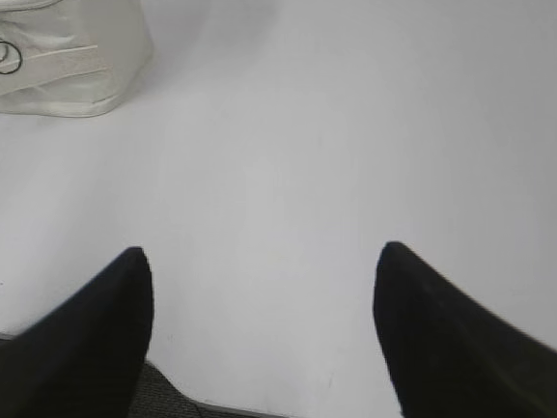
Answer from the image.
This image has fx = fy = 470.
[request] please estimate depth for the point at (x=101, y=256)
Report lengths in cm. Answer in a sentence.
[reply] Judging by eye, the point at (x=101, y=256) is 34.8 centimetres from the camera.
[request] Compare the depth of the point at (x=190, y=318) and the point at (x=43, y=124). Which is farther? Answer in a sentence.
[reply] Given the point at (x=190, y=318) and the point at (x=43, y=124), the farther one from the lens is the point at (x=43, y=124).
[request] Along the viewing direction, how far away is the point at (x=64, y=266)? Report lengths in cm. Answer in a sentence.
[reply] The camera sees the point at (x=64, y=266) at a depth of 34.5 centimetres.
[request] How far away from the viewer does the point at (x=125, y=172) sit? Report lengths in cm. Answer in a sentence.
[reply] In this image, the depth of the point at (x=125, y=172) is roughly 38.9 centimetres.
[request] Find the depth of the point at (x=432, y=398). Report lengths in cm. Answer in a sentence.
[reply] From where the picture was taken, the point at (x=432, y=398) is about 8.9 centimetres away.
